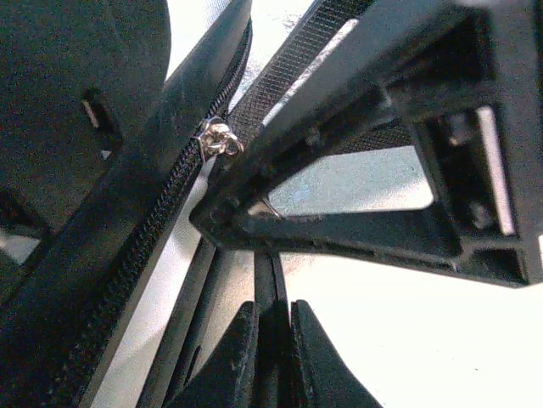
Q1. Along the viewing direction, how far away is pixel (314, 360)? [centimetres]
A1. Depth: 6.1 cm.

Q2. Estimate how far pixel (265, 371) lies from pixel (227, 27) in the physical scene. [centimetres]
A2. The distance is about 10.2 cm.

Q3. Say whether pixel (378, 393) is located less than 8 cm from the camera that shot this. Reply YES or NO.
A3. NO

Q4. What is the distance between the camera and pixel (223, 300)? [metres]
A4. I'd estimate 0.152 m.

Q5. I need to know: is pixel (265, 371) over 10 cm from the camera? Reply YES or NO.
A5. NO

